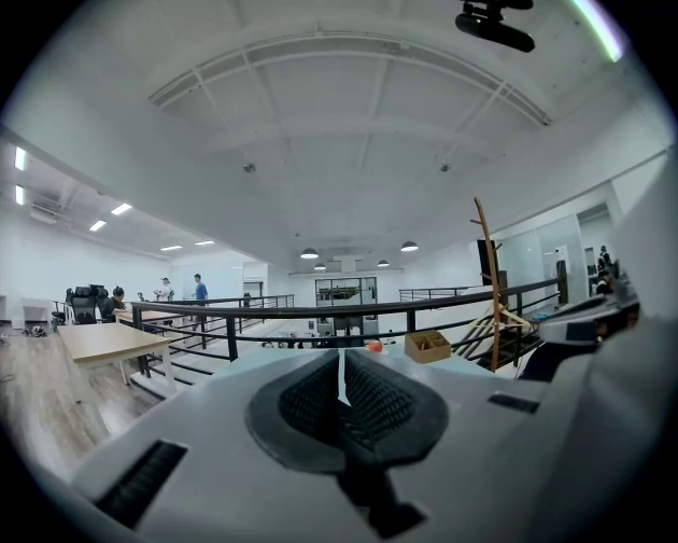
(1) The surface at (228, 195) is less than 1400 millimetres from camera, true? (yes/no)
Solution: no
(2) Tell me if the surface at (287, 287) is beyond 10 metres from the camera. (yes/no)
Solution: no
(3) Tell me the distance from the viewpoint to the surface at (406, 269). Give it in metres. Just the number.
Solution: 8.035
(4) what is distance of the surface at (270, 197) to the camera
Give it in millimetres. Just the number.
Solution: 4017
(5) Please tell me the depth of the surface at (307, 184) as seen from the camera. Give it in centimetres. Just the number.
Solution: 370.8
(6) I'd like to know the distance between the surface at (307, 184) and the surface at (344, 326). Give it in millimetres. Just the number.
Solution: 8558
